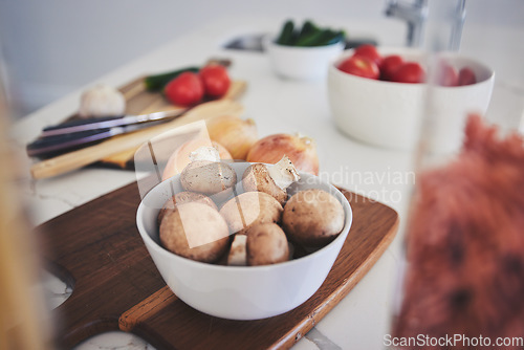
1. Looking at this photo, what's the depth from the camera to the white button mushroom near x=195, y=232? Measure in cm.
46.1 centimeters
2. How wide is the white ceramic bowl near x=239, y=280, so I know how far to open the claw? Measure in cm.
13.5 centimeters
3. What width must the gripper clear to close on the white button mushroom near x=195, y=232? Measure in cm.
5.2 centimeters
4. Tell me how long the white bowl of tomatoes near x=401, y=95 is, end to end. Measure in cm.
20.3 centimeters
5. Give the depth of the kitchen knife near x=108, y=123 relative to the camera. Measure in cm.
82.5 centimeters
